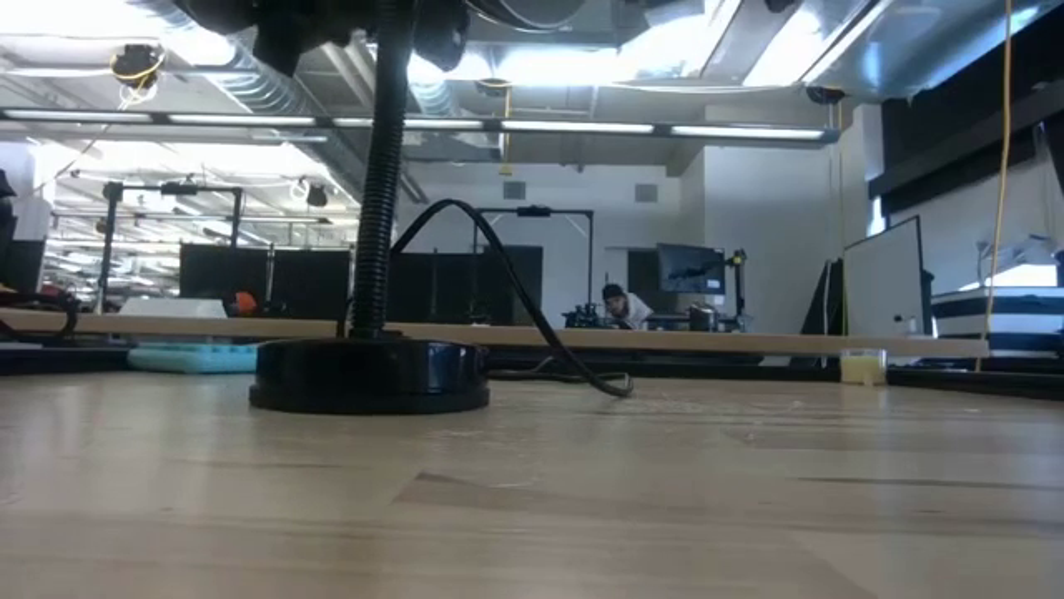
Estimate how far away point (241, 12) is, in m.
0.444
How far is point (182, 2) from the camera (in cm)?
43.7
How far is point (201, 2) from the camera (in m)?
0.417
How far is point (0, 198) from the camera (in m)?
0.413
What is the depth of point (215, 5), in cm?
42.3
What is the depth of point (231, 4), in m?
0.429
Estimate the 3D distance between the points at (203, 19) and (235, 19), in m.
0.024
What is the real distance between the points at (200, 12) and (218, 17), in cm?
1.3
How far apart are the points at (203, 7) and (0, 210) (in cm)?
21.8
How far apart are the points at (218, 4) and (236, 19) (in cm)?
2.5
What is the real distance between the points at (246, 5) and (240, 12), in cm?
0.8
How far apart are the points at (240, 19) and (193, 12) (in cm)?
3.4
